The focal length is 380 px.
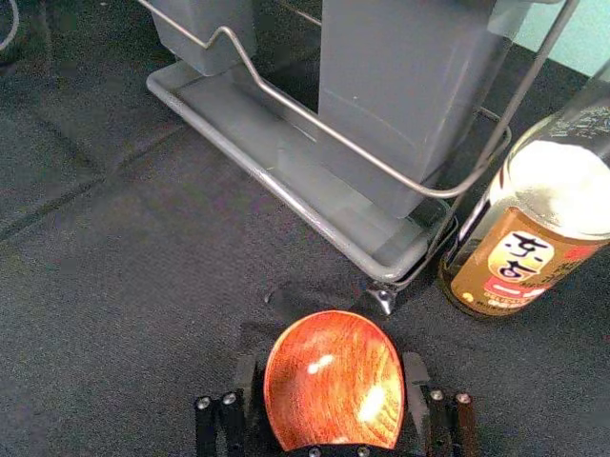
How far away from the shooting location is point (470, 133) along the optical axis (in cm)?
28.2

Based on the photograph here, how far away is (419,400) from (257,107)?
0.21 metres

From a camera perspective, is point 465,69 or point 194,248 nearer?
point 465,69

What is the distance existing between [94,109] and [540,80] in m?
0.36

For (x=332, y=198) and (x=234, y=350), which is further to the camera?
(x=332, y=198)

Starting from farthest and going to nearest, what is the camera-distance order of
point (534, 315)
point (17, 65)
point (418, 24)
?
point (17, 65) > point (534, 315) > point (418, 24)

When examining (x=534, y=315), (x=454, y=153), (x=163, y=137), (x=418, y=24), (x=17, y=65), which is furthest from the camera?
(x=17, y=65)

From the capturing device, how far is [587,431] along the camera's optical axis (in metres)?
0.17

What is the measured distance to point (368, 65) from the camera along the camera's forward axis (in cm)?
13.7

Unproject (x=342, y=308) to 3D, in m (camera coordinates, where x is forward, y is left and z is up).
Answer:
(0.201, -0.020, -0.043)

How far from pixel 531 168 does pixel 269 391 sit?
5.47 inches

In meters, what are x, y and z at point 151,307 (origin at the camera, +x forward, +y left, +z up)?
(0.201, 0.082, -0.042)

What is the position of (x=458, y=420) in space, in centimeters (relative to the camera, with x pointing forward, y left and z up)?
(12.4, -5.2, -6.4)

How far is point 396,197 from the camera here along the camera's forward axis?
0.17 meters

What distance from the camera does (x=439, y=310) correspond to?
202 mm

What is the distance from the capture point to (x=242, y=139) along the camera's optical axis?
9.98 inches

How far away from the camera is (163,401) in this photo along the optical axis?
17.7 centimetres

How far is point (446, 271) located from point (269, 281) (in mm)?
95

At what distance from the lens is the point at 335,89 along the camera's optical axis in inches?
6.21

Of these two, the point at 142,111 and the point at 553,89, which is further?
the point at 553,89

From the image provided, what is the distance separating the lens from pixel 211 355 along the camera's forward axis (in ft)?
0.62

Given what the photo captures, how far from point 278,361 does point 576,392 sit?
147 mm

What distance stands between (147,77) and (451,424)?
306 mm
